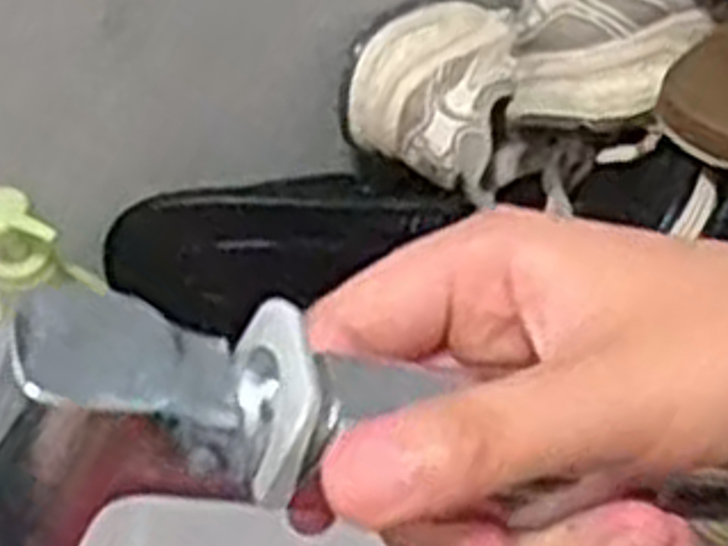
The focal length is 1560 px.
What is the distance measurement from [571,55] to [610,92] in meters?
0.032

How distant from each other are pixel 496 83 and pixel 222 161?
16.8 cm

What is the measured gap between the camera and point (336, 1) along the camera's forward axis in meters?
0.872

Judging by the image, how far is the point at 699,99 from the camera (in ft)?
2.457

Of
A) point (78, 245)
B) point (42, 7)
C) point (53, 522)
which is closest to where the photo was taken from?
point (53, 522)

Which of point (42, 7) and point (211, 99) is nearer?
point (42, 7)

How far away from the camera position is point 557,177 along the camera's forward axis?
0.882m

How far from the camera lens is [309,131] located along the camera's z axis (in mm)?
920

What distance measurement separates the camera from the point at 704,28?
2.653 ft

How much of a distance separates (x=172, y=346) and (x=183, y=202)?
2.039 ft

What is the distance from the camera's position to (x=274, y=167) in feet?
3.034

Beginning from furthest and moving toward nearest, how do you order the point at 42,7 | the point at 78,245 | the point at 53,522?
the point at 78,245 → the point at 42,7 → the point at 53,522

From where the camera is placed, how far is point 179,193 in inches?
34.98

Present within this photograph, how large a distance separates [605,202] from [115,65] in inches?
10.60

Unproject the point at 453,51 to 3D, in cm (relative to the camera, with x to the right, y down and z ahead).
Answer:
(5.2, -12.8, 89.9)

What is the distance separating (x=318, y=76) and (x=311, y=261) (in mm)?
107

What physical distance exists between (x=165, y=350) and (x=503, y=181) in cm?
65.8

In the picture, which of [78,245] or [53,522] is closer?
[53,522]

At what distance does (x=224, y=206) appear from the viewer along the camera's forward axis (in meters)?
0.889

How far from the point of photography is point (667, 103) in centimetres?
75.3

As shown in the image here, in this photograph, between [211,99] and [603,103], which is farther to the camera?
[211,99]

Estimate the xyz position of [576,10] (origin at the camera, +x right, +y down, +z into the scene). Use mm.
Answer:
(109, -134, 791)

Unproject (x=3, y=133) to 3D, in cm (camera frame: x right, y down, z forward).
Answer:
(-18.6, -7.2, 81.5)
